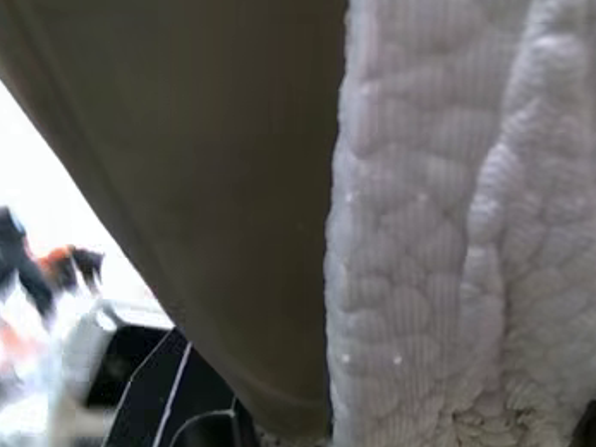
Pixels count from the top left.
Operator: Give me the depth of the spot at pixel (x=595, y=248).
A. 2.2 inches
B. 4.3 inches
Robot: A.
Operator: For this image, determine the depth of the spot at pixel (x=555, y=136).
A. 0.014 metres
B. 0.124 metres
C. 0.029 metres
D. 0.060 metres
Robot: D.
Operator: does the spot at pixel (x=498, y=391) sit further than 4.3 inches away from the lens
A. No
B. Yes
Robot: A.
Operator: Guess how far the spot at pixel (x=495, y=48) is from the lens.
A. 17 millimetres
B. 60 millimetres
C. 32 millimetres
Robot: B.
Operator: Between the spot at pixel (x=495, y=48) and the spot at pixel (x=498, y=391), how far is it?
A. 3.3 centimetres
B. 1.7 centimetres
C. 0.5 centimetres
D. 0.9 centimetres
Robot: A.
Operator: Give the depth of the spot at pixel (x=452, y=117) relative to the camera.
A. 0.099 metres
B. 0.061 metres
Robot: B.
